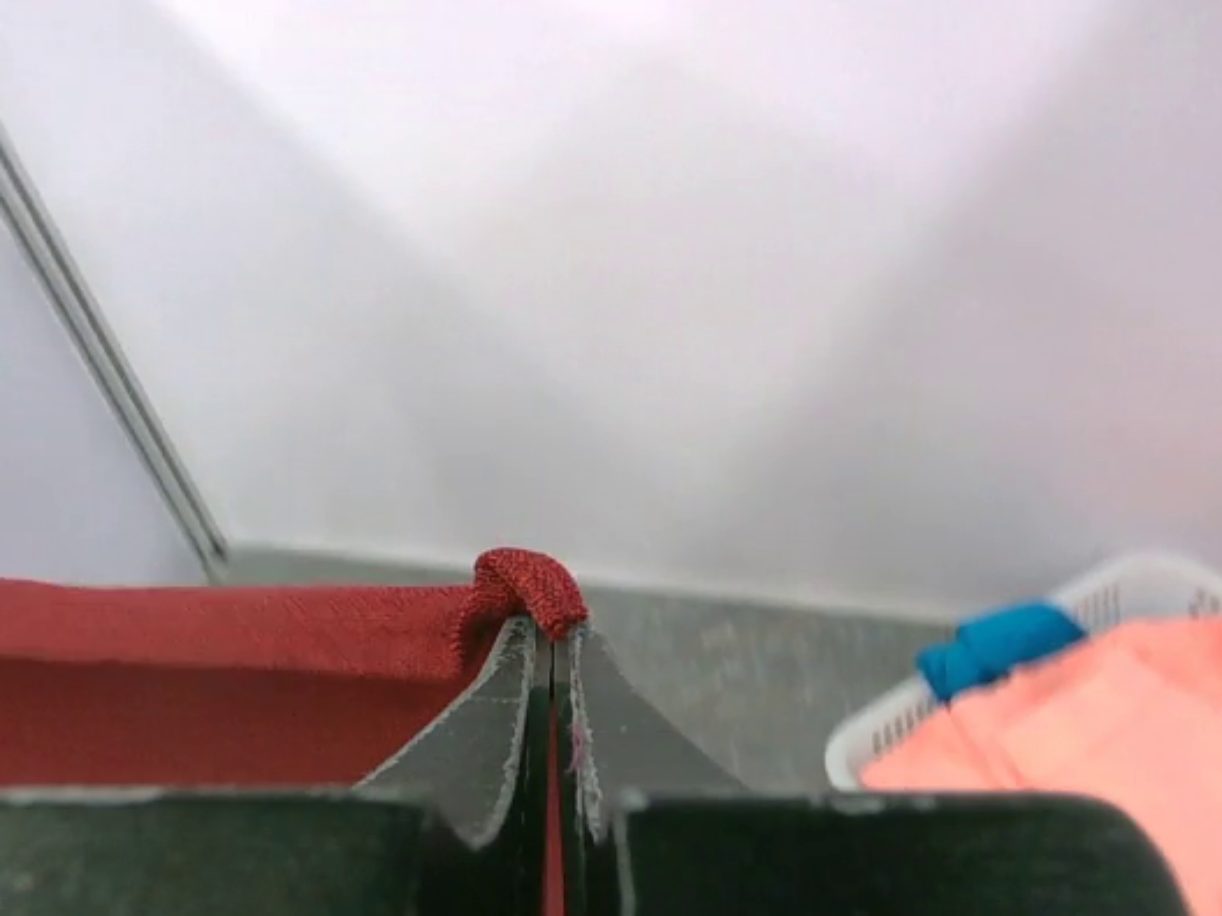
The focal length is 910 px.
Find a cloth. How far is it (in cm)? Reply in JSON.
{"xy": [995, 643], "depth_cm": 65.5}
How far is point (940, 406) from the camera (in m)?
0.710
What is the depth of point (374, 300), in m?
0.837
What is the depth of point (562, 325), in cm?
78.4
